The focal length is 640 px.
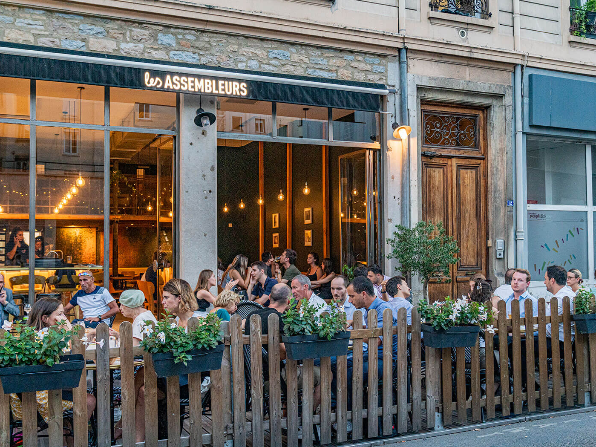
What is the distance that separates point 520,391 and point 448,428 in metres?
0.89

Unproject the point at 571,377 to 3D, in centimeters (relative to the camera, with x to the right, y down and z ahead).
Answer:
(284, 160, 660)

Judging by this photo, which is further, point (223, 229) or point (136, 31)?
point (223, 229)

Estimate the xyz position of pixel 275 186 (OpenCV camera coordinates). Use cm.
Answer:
(-47, -79, 1365)

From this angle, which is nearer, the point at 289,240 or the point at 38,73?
the point at 38,73

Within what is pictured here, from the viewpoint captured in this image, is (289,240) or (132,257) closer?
(132,257)

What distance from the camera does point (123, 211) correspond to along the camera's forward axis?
9.33m

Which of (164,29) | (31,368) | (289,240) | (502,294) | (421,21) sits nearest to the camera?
(31,368)

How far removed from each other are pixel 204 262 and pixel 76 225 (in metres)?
1.82

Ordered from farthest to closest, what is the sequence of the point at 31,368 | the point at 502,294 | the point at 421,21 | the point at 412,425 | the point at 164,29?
1. the point at 421,21
2. the point at 164,29
3. the point at 502,294
4. the point at 412,425
5. the point at 31,368

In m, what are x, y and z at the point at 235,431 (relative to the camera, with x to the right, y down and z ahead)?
(-0.50, 1.67, 5.15)

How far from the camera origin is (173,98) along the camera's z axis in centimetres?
944

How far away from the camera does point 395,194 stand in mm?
10597

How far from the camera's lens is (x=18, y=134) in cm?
854

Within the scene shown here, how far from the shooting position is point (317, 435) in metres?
5.56

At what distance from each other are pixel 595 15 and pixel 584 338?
26.6 ft

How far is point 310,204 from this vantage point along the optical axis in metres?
13.0

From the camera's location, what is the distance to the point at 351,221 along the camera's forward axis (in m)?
11.3

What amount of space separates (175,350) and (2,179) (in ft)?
16.1

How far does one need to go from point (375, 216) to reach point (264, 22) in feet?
11.7

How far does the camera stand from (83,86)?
8.81 metres

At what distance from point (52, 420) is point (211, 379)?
120 centimetres

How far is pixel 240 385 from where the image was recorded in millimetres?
5179
